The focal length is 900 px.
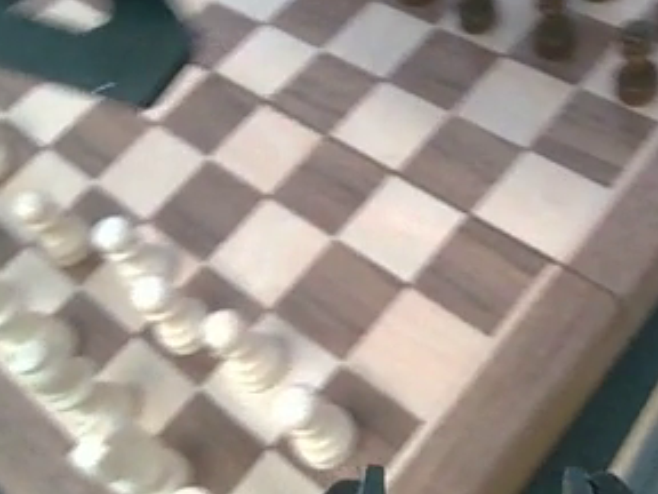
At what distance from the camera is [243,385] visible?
25.6 centimetres

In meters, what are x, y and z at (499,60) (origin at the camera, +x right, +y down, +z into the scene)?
(0.058, -0.063, 0.297)

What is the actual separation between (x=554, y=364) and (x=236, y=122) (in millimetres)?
145

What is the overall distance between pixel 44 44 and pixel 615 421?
178 mm

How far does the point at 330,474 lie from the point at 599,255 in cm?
9.5

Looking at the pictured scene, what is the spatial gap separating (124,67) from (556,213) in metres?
0.150

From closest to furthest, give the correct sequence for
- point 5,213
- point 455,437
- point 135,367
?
point 455,437
point 135,367
point 5,213

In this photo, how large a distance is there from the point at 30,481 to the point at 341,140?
137mm

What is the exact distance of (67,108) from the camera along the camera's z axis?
1.140ft

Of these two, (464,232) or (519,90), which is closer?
(464,232)

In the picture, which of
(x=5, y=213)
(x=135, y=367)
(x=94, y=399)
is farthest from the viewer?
(x=5, y=213)

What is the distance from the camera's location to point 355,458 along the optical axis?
0.236m

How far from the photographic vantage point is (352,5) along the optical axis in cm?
33.4

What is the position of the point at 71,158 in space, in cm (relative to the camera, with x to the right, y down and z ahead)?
(-9.0, -3.2, 33.2)

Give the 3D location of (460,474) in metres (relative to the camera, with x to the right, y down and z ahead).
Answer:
(0.033, 0.057, 0.224)

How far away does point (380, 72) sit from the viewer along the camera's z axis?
1.017 feet

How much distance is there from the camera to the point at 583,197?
0.843 feet

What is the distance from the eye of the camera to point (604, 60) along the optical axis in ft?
0.929

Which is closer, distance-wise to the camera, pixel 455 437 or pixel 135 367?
pixel 455 437

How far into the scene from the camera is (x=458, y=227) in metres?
0.265

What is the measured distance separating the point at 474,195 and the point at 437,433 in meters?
0.076

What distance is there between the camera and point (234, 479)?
244 mm
